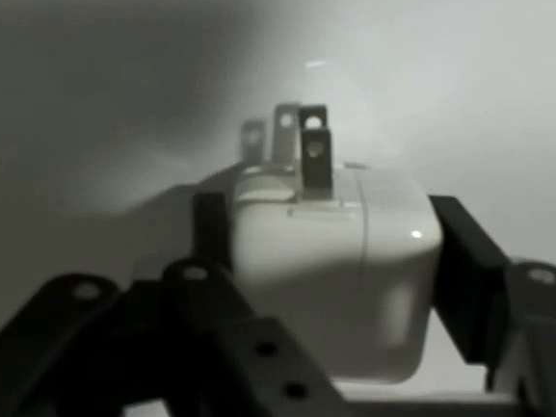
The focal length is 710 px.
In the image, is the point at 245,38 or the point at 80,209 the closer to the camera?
the point at 245,38

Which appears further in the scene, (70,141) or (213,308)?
(70,141)

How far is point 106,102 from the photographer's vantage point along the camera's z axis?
0.159 metres

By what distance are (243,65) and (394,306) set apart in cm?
6.3

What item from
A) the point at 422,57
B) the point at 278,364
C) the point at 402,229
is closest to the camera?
the point at 278,364

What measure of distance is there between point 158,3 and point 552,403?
10.4 cm

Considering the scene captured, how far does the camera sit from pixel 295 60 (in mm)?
164

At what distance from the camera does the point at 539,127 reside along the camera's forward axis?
0.643 ft

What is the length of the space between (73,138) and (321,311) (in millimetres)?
69

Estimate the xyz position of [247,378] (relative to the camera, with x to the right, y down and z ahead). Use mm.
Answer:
(-4, 22, 92)

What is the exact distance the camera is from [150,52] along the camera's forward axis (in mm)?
153

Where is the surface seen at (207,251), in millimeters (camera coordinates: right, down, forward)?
(-14, 8, 139)

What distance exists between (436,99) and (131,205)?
0.082 meters

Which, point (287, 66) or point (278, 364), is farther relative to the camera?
point (287, 66)

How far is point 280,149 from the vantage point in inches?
7.07

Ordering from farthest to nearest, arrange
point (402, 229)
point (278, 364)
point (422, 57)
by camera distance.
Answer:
point (422, 57), point (402, 229), point (278, 364)

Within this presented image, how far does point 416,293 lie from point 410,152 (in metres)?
0.051

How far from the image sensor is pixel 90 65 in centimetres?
15.2

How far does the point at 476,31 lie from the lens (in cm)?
17.1

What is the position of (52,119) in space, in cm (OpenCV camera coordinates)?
(-5.2, -2.0, 15.8)

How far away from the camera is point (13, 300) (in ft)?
0.628

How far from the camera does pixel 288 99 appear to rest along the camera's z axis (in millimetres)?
171

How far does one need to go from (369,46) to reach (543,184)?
76mm
